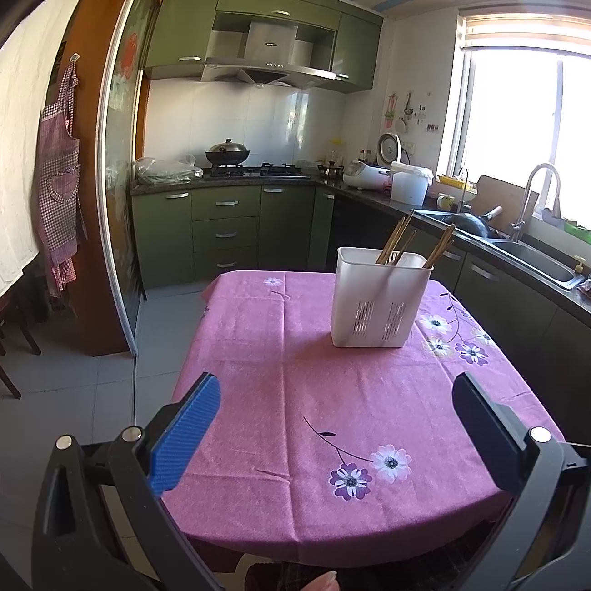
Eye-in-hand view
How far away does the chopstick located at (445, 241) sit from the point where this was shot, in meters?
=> approximately 0.392 meters
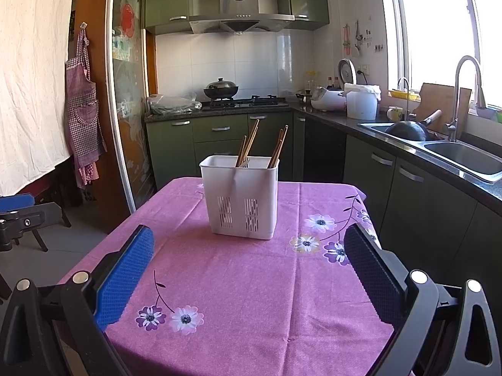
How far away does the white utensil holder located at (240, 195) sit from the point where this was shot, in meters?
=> approximately 0.434 meters
